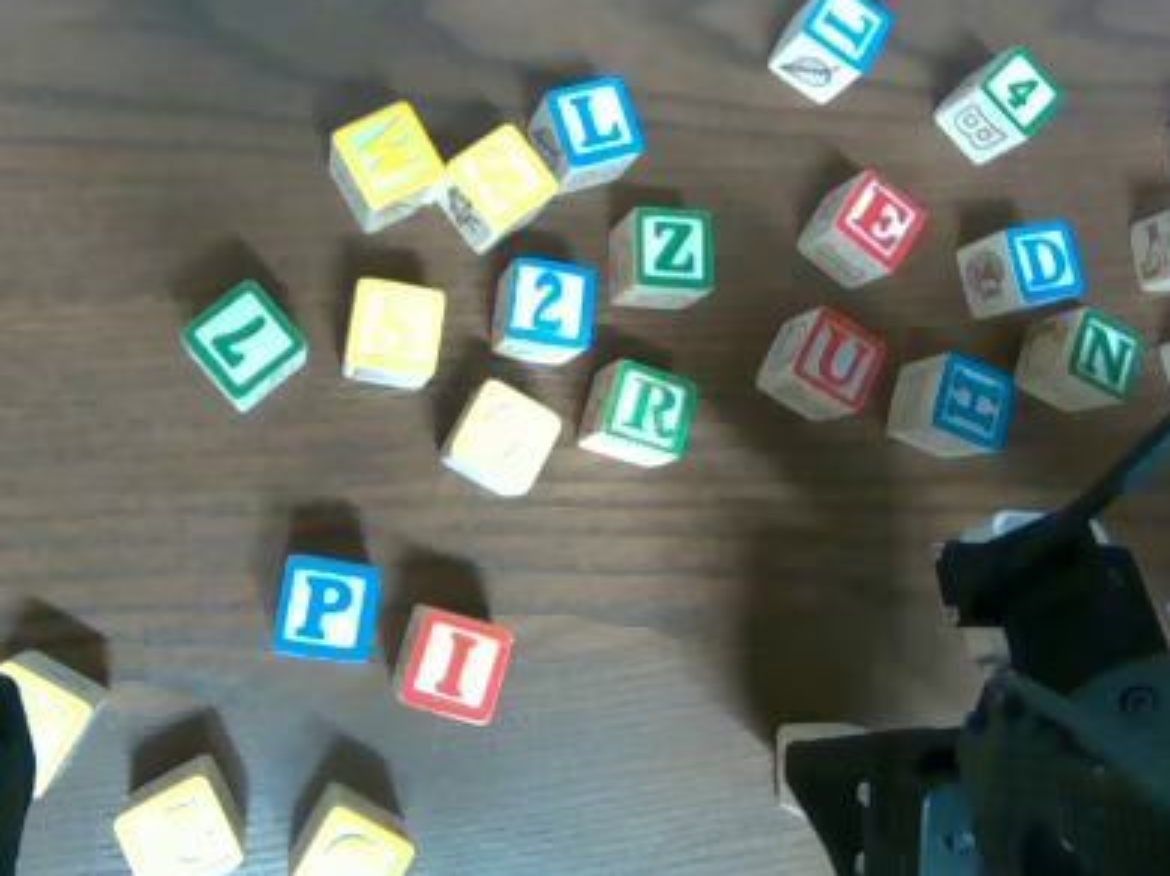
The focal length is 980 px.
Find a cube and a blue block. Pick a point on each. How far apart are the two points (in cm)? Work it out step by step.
Cube: at (829, 43), depth ≈ 37.9 cm
Blue block: at (331, 586), depth ≈ 31.1 cm
Offset across the image ≈ 27.0 cm
Depth offset = 37.9 - 31.1 = 6.8 cm
Straight-line distance = sqrt(offset across the image^2 + depth offset^2) = sqrt(27.0^2 + 6.8^2) = 27.8 cm
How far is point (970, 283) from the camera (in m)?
0.405
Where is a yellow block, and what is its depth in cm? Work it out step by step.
Position in the image: (391, 358)
Edge pixels: (386, 382), (404, 284)
Size in pixels = sqrt((404 - 386)^2 + (382 - 284)^2) = 100 px
True size ≈ 3.4 cm
Depth = focal length * true size / size in pixels = 980 * 3.4 / 100 = 33.3 cm
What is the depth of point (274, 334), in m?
0.320
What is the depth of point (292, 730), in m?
0.331
